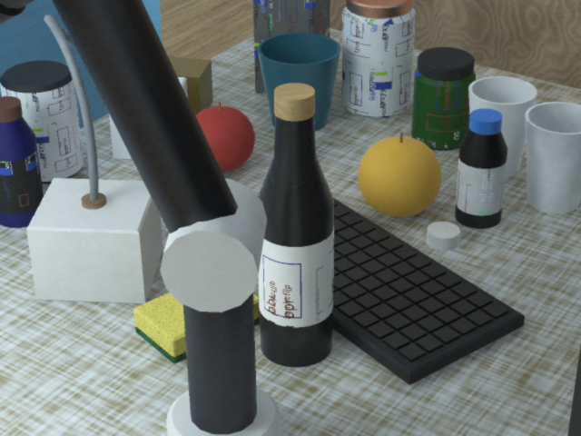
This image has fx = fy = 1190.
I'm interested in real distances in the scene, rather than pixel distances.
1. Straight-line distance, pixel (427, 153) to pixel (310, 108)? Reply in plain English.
Around 0.293 metres, point to point.
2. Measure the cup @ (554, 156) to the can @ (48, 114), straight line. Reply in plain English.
The distance is about 0.499 metres.
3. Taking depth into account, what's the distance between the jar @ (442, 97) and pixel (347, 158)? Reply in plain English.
Around 0.120 metres, point to point.
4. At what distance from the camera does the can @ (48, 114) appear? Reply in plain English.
The can @ (48, 114) sits about 1.192 metres away.
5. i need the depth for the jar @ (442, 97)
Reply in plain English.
It's about 1.252 metres away.
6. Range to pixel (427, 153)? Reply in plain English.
I'd say 1.140 metres.
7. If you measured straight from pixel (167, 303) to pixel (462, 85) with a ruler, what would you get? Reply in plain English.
roughly 0.431 metres
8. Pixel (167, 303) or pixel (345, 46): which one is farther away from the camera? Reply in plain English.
I think pixel (345, 46).
